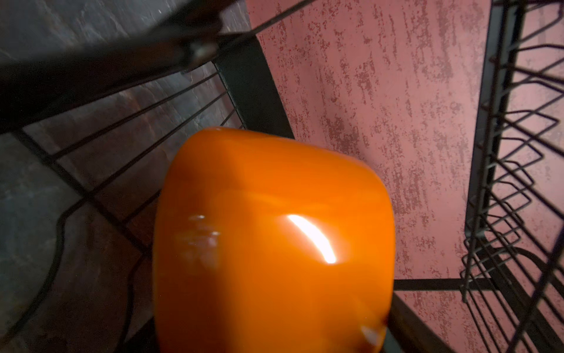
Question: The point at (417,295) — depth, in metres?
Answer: 0.378 m

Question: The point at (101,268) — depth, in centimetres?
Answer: 10.3 cm

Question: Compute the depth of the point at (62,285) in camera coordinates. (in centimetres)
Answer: 8.9 cm

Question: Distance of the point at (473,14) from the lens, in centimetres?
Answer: 27.9 cm

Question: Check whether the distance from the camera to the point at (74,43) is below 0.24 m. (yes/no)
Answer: yes

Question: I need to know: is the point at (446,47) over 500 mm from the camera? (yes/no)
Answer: no

